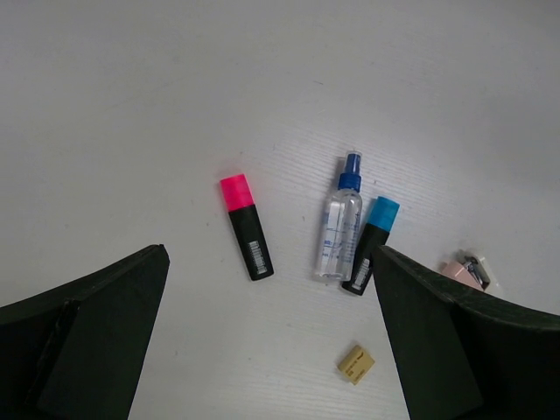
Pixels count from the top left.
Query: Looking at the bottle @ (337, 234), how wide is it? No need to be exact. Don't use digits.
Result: Four centimetres.
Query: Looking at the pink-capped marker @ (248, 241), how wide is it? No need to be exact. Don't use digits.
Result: Three centimetres.
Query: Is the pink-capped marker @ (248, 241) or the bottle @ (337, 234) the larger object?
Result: The bottle.
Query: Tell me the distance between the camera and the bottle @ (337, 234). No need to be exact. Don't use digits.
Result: Thirty-four centimetres.
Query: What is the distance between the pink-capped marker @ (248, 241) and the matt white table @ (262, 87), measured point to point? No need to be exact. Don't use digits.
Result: Sixteen centimetres.
